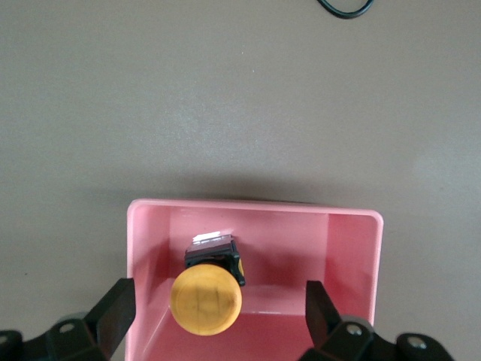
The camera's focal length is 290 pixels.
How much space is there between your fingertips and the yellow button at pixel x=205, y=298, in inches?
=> 0.6 inches
